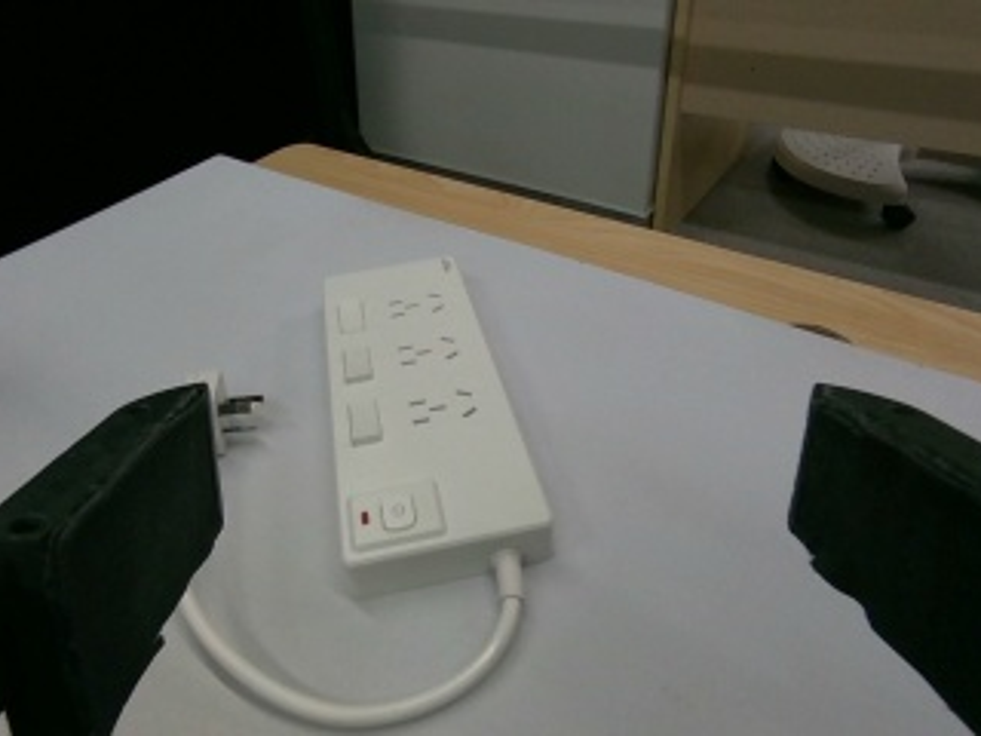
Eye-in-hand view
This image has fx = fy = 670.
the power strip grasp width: 80 millimetres
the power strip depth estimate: 285 millimetres
